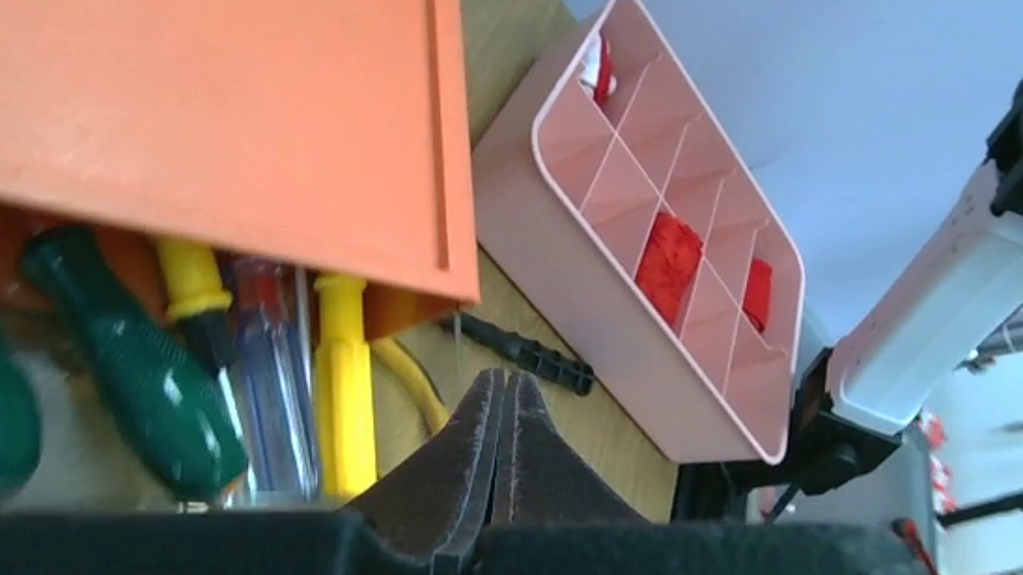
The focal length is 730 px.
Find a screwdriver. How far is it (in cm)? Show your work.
Position in the image: (167, 406)
Endpoints: (30, 242), (230, 484)
Span in the image = √((230 - 30)² + (484 - 242)²) = 314 px
Actual span ≈ 8.5 cm
Depth = focal length · actual span / span in the image = 730 · 8.5 / 314 = 19.8 cm
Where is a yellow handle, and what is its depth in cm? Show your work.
Position in the image: (195, 290)
Endpoints: (165, 280), (216, 272)
Span in the image = √((216 - 165)² + (280 - 272)²) = 52 px
Actual span ≈ 1.5 cm
Depth = focal length · actual span / span in the image = 730 · 1.5 / 52 = 21.1 cm
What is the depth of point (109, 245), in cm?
22.1
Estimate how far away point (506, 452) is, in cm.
9.9
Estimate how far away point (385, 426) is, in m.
0.38
